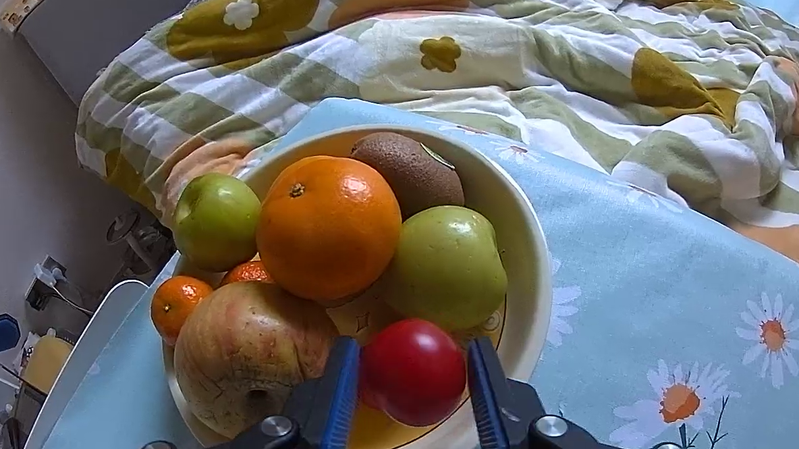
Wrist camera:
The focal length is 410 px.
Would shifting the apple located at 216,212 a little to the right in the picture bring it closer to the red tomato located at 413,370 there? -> yes
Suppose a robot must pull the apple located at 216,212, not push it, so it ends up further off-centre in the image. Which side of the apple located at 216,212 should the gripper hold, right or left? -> left
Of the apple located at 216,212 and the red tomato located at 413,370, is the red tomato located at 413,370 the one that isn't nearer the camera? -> no
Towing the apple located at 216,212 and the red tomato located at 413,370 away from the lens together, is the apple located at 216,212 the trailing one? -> no
